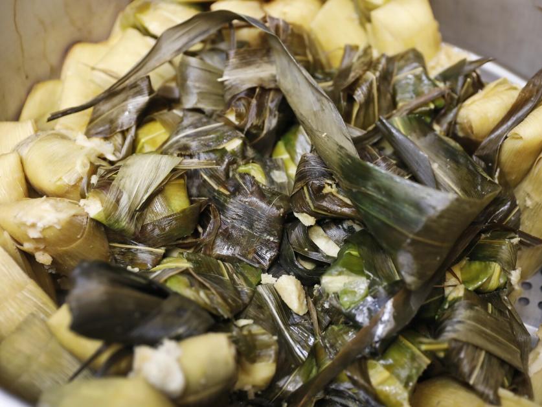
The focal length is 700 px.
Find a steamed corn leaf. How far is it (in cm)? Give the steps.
Pixel: (130, 307)
Edges: (69, 293), (209, 326)
Span in the image = sqrt((209 - 69)^2 + (326 - 293)^2) = 144 px
Real span ≈ 7.8 cm
Depth = focal length * real span / span in the image = 700 * 7.8 / 144 = 37.9 cm
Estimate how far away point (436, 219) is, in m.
0.423
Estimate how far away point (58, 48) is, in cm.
62.8
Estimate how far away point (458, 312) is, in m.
0.457
